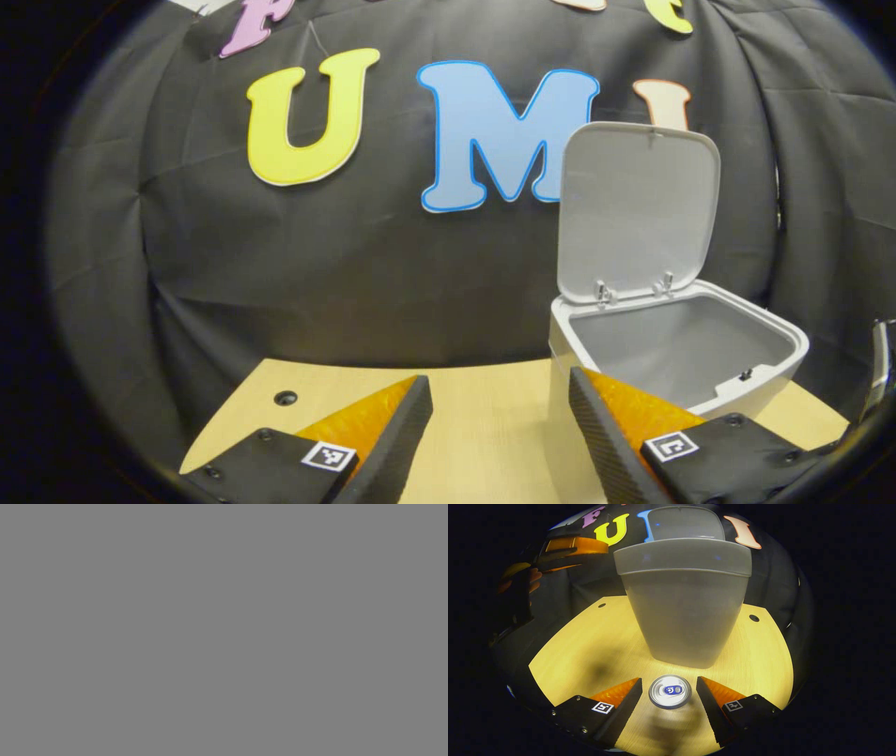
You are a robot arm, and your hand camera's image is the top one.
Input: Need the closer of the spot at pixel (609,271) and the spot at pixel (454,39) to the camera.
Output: the spot at pixel (609,271)
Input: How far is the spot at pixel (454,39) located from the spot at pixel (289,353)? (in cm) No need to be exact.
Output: 89 cm
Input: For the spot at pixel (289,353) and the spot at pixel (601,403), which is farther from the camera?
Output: the spot at pixel (289,353)
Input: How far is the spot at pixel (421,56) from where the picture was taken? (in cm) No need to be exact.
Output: 48 cm
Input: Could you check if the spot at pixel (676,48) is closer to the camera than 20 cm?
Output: no
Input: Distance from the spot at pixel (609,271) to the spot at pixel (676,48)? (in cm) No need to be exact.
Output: 72 cm
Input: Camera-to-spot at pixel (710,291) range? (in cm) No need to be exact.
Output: 25 cm
